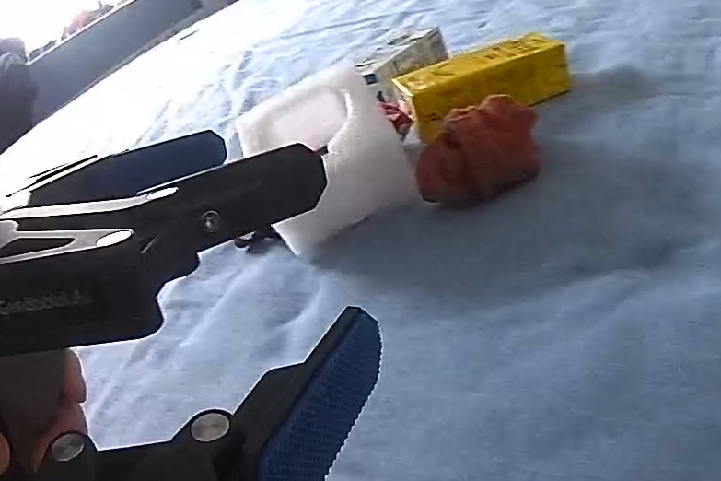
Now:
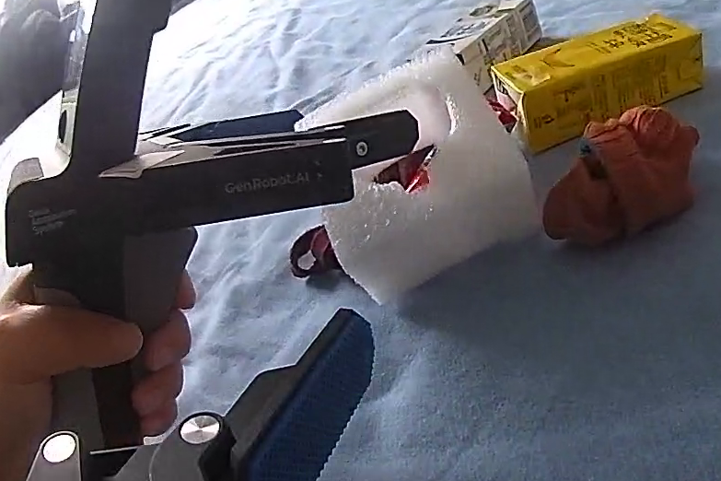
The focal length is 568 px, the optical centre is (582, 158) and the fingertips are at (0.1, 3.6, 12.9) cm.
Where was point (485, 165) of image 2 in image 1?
[374, 147]
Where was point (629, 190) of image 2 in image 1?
[478, 156]
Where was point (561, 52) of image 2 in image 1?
[448, 65]
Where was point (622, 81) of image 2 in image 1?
[497, 85]
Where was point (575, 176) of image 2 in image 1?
[434, 147]
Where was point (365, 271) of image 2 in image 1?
[288, 233]
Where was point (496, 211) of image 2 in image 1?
[383, 182]
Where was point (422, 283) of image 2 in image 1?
[328, 238]
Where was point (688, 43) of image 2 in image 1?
[553, 52]
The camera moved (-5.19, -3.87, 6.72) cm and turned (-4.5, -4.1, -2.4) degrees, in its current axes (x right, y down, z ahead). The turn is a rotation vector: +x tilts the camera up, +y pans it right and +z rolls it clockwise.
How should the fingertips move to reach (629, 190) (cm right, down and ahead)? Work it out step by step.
Same point in image 1: (478, 156)
Lens distortion: small
With the camera's turn undone = (478, 156) rotated by (4.5, 4.1, 2.4) degrees = (520, 108)
Disparity in x = 520 - 629 = -109 px
Pixels from centre = 520 - 582 = -62 px
Depth = (focal length * move right - pixels from centre * move ahead) / disparity = (568 * (-5.19) - (-62) * 6.72) / (-109) = (-2947.92 - (-416.64)) / (-109) = -2531.28 / (-109) = 23.2 cm
Right of the camera = (x - centre x) * depth / focal length = (629 - 582) * 23.2 / 568 = 1.9 cm
Down from the camera = (y - centre y) * depth / focal length = (190 - 158) * 23.2 / 568 = 1.3 cm
Offset = (right, down, depth) - fingertips = (1.9, 1.3, 23.2) - (0.1, 3.6, 12.9) = (1.8, -2.3, 10.3) cm
Is that point where the fingertips would close? no
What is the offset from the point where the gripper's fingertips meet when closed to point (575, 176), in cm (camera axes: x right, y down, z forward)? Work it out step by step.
Same point in image 1: (434, 147)
Lens distortion: small
With the camera's turn undone = (434, 147) rotated by (4.5, 4.1, 2.4) degrees = (478, 97)
Disparity in x = 478 - 575 = -97 px
Pixels from centre = 478 - 582 = -104 px
Depth = (focal length * move right - pixels from centre * move ahead) / disparity = (568 * (-5.19) - (-104) * 6.72) / (-97) = (-2947.92 - (-698.88)) / (-97) = -2249.04 / (-97) = 23.2 cm
Right of the camera = (x - centre x) * depth / focal length = (575 - 582) * 23.2 / 568 = -0.3 cm
Down from the camera = (y - centre y) * depth / focal length = (176 - 158) * 23.2 / 568 = 0.7 cm
Offset = (right, down, depth) - fingertips = (-0.3, 0.7, 23.2) - (0.1, 3.6, 12.9) = (-0.4, -2.9, 10.3) cm
Is that point where the fingertips would close? no
